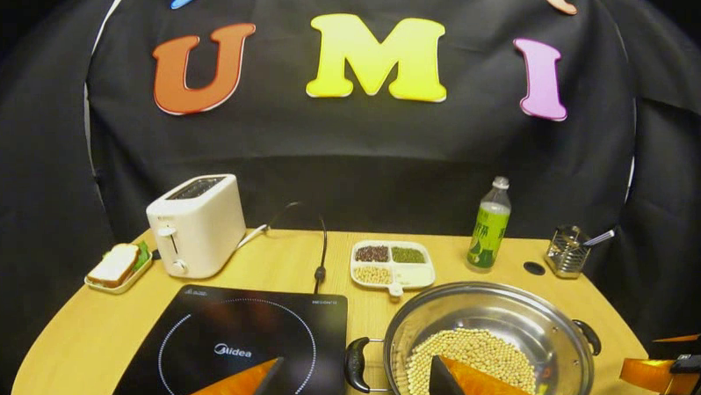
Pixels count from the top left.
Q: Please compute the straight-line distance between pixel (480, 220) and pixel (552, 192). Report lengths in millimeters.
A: 408 millimetres.
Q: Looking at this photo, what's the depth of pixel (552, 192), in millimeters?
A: 651 millimetres.
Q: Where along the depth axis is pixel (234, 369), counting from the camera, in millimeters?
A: 218 millimetres.
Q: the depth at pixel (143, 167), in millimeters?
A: 653 millimetres.
